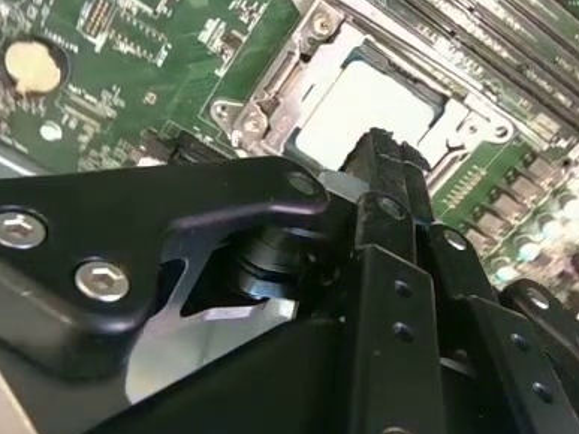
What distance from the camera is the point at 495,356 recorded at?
8.5cm

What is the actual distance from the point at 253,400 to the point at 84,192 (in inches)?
1.45

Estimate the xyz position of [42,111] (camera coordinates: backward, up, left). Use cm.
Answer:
(-23.9, 4.1, 9.6)

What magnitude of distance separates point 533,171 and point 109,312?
8.01 inches

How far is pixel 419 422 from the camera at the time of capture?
6.8 centimetres

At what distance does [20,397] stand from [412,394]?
0.144 ft

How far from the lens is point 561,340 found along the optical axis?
0.103 meters

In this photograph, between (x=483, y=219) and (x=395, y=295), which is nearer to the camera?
(x=395, y=295)

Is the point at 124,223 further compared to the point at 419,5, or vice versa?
the point at 419,5

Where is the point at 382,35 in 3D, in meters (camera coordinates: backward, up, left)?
(-0.207, 0.065, -0.033)

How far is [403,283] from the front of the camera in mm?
92

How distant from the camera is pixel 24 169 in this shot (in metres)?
0.248

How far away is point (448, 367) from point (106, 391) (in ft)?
0.163

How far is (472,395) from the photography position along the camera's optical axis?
0.085 meters

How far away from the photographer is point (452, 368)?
0.298 ft

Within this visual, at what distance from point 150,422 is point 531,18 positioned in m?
0.194

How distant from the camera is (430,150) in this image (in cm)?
22.7

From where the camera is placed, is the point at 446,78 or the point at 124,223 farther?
the point at 446,78

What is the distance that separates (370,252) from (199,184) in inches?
1.16

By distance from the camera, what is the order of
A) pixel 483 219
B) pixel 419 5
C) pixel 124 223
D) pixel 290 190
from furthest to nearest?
pixel 483 219
pixel 419 5
pixel 290 190
pixel 124 223

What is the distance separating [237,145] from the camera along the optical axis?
0.770 ft

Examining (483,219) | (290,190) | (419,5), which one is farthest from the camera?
(483,219)

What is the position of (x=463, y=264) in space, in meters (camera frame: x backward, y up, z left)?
(-0.115, -0.009, -0.034)
